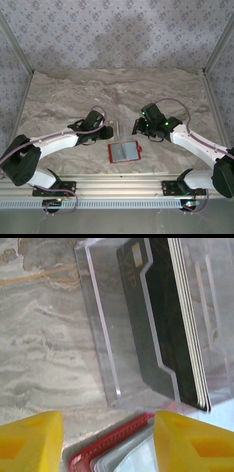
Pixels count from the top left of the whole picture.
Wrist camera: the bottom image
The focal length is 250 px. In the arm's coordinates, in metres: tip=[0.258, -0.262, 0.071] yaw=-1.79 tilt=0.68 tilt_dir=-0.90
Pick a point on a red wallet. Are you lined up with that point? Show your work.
Red wallet: pixel (96, 453)
Spot straight below the gripper: (63, 397)
Offset right in the image ~ 0.021 m
Offset up in the image ~ -0.036 m
Image right, in the arm's axes = (cos(yaw), sin(yaw)) = (cos(-1.79), sin(-1.79)) = (-0.217, -0.976)
Image up, in the arm's axes = (-sin(yaw), cos(yaw)) = (0.976, -0.217)
Move = offset right * image right + offset up * image up = 0.021 * (-0.217, -0.976) + (-0.036) * (0.976, -0.217) = (-0.040, -0.013) m
Goal = tip + move = (0.258, -0.262) + (-0.040, -0.013) = (0.218, -0.275) m
Length of the move = sqrt((-0.040)**2 + (-0.013)**2) = 0.042 m
Lined up (within 0.02 m)? 0.042 >= 0.02, so no
